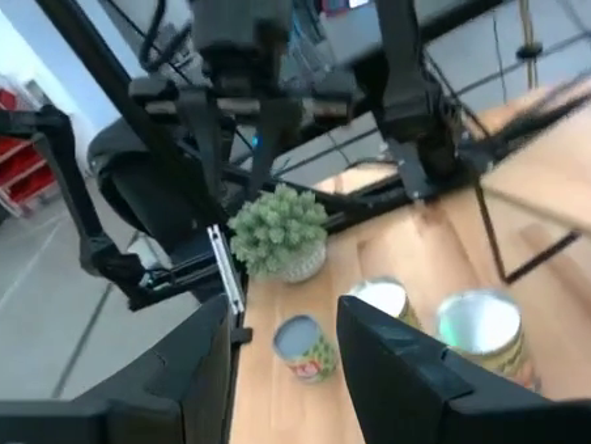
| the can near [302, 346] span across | 6 cm |
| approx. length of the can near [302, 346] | 8 cm |
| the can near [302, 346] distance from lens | 50 cm |
